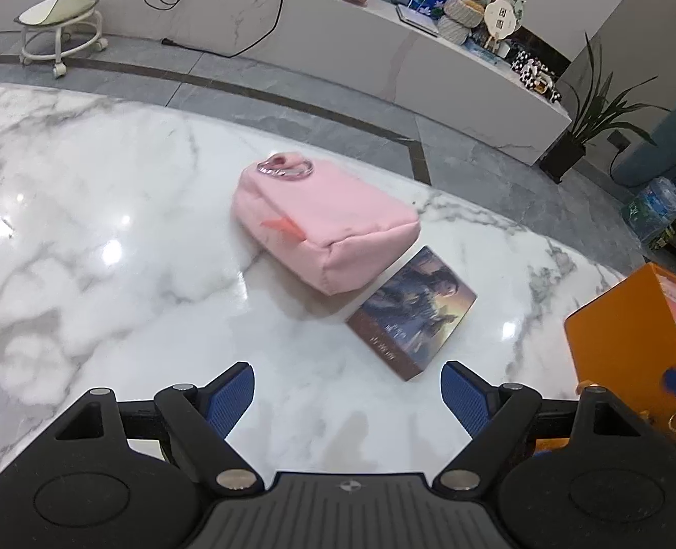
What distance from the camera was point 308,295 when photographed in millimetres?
253

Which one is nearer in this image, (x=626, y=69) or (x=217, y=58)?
(x=217, y=58)

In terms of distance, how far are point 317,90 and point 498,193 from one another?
721 mm

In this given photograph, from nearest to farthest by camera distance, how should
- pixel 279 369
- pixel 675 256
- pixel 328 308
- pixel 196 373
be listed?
pixel 196 373 < pixel 279 369 < pixel 328 308 < pixel 675 256

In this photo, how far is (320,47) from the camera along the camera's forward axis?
1111 millimetres

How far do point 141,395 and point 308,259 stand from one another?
0.12m

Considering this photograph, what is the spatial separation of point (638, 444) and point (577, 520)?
2.8 centimetres

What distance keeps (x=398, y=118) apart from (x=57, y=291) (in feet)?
4.18

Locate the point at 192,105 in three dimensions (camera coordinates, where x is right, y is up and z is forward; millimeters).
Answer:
(-401, 463, 920)

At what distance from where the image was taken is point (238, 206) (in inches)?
9.77

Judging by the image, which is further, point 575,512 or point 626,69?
point 626,69

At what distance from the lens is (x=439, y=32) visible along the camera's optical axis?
1.14m

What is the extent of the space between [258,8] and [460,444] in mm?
1268

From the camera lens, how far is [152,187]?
251mm

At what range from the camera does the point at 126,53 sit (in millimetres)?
951

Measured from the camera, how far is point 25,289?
0.18 metres

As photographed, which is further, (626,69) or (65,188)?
(626,69)

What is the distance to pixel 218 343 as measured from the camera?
0.695 feet

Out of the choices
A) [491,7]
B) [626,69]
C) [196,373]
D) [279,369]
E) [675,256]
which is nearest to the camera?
[196,373]

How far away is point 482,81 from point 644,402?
50.45 inches

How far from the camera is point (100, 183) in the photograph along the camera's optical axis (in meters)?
0.23

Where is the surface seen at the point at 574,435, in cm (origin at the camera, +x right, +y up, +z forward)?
(5.0, -3.4, 6.5)

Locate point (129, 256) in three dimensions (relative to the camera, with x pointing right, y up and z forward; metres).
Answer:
(-0.133, 0.012, 0.218)
